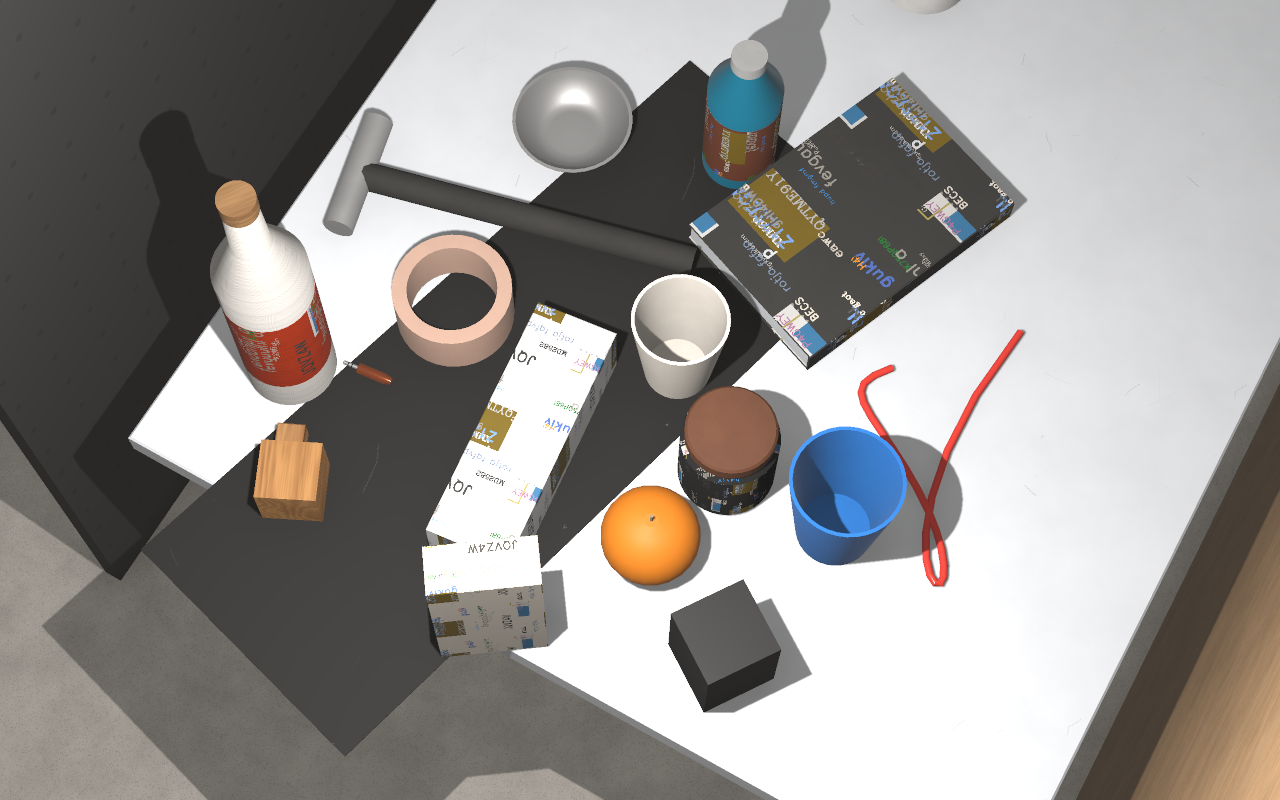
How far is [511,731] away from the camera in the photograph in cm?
235.3

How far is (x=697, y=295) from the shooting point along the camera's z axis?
179.9 centimetres

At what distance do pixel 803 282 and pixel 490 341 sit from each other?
0.271m

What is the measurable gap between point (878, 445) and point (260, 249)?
50.1 cm

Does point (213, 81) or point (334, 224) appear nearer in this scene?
point (334, 224)

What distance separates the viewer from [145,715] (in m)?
2.355

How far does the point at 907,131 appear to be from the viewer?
1.920 metres

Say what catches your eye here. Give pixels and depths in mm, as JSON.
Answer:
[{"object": "block", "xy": [723, 645], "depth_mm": 1681}, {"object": "cup", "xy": [844, 492], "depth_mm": 1810}]

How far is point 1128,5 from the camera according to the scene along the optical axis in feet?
6.572

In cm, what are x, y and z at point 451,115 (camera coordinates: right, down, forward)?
(-16.8, -25.3, 195.1)

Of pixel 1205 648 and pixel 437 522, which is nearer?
pixel 437 522

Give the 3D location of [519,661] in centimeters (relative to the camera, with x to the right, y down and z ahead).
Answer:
(-9.8, 21.3, 178.3)

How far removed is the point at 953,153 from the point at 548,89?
361mm

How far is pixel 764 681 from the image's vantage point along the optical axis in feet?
5.748

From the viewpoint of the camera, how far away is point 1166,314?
1886mm

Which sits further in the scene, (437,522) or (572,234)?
(572,234)

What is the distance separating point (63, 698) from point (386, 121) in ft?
2.692

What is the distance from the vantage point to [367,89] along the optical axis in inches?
93.67
